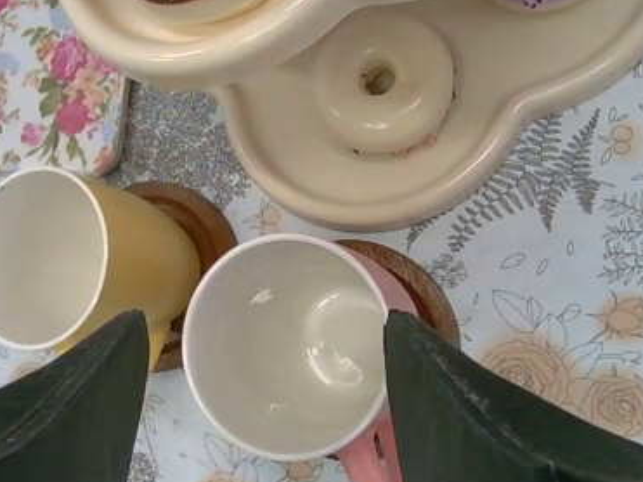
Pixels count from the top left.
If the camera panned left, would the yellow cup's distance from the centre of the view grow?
no

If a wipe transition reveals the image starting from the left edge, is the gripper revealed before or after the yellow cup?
after

